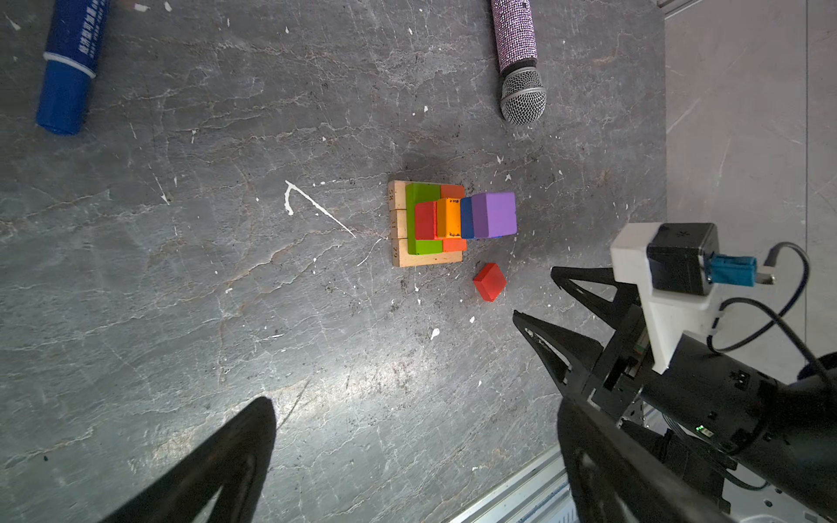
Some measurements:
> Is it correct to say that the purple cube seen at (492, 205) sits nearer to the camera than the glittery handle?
yes
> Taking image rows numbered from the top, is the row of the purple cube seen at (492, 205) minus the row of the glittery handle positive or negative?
positive
